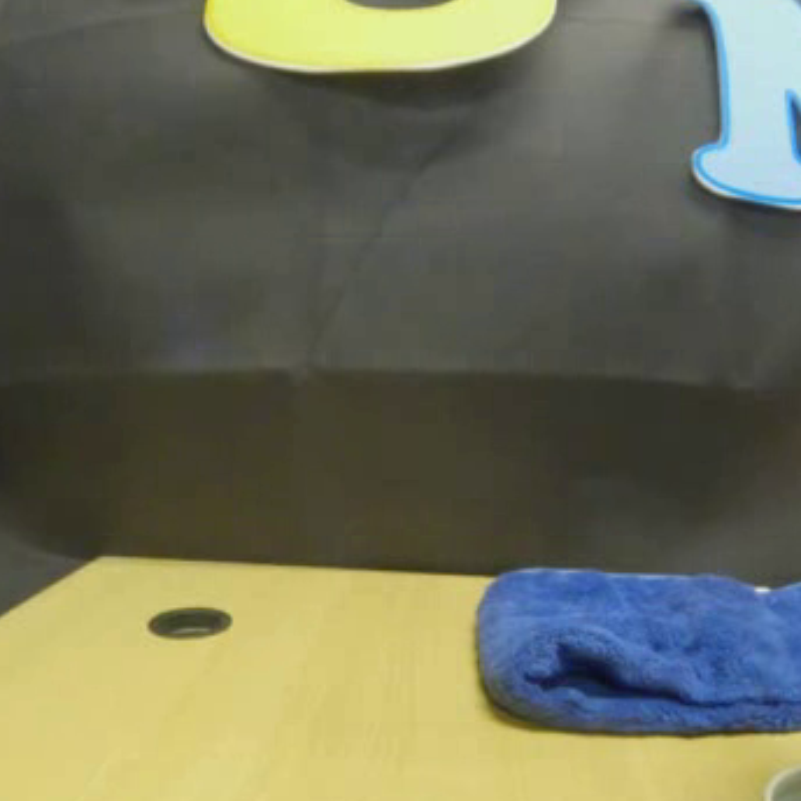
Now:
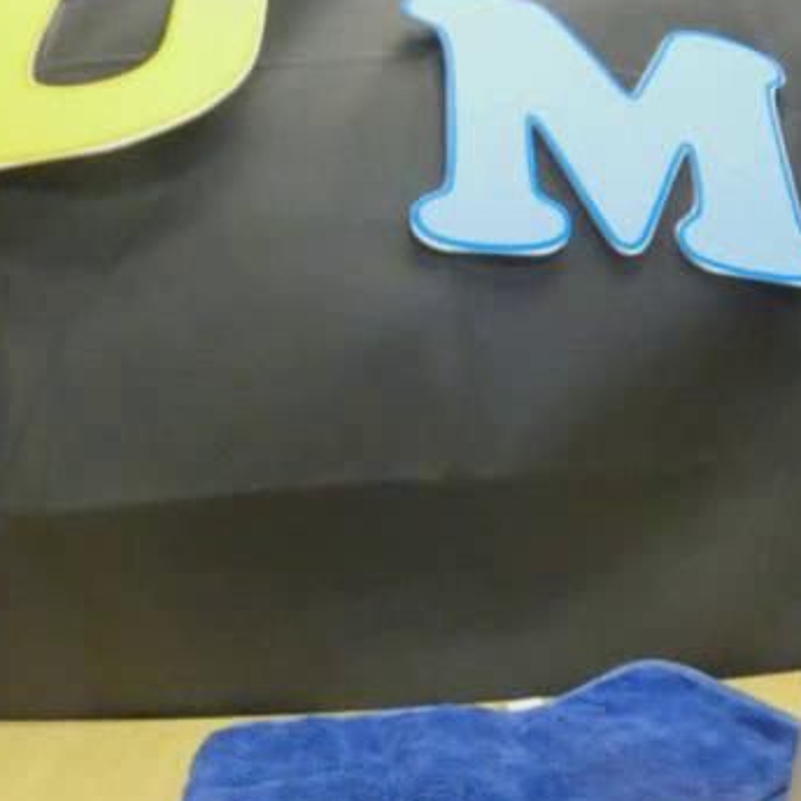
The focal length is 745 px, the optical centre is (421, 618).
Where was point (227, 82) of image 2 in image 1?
[533, 25]
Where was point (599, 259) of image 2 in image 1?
out of view
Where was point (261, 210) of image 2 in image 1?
[556, 139]
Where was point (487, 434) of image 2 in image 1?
[749, 354]
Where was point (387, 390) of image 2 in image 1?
[669, 305]
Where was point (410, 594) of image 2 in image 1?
[669, 486]
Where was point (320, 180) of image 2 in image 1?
[615, 118]
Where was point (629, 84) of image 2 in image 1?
out of view
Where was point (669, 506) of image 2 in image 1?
out of view
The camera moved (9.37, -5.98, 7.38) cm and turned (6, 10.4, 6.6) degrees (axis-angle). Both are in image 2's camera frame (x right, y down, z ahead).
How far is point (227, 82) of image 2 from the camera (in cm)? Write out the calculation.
Match in image 1: (533, 25)
Lens distortion: too large to triangulate
Depth: about 41.5 cm
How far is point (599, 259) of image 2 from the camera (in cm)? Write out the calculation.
Match in image 1: out of view, so can't triangulate
Depth: about 52.2 cm
